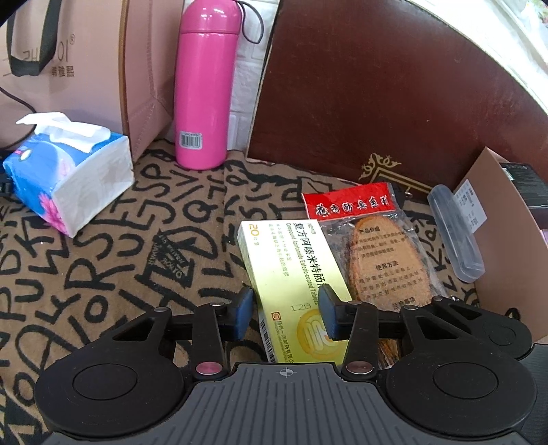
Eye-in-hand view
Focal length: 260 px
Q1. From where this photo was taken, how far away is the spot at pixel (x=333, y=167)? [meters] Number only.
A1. 0.342

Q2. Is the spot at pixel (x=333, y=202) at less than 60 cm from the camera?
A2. Yes

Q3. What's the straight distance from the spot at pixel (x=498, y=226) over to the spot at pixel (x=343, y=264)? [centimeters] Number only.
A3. 21.5

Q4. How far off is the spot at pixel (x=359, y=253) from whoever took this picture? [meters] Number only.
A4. 0.222

